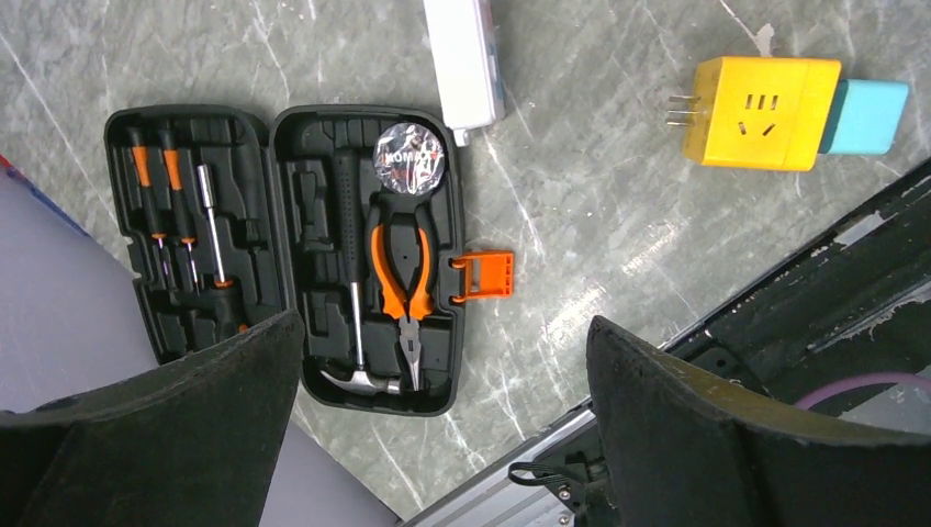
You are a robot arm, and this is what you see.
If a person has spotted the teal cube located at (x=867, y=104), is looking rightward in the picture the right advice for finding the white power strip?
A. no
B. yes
A
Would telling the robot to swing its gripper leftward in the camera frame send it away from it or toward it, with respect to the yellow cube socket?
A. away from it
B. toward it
A
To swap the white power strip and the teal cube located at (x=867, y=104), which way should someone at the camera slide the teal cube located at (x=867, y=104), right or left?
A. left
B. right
A
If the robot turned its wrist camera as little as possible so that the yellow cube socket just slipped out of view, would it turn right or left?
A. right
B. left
B
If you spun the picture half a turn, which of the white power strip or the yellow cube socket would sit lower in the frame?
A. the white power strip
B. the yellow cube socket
A
